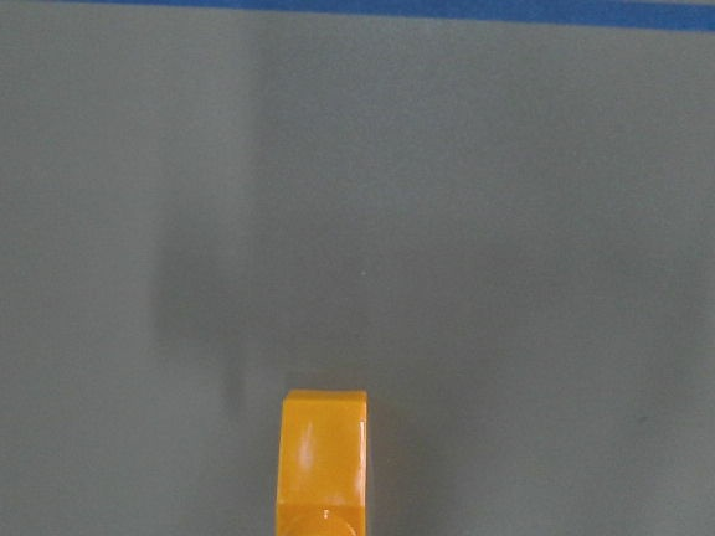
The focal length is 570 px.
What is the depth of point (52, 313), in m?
0.239
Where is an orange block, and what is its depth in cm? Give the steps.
Position in the image: (324, 422)
Endpoints: (277, 492), (364, 494)
Size in pixels = sqrt((364 - 277)**2 + (494 - 492)**2) = 87 px
Actual size ~ 3.0 cm
Depth = focal length * actual size / size in pixels = 570 * 3.0 / 87 = 19.7 cm
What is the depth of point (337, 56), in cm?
22.5
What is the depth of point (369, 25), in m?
0.223
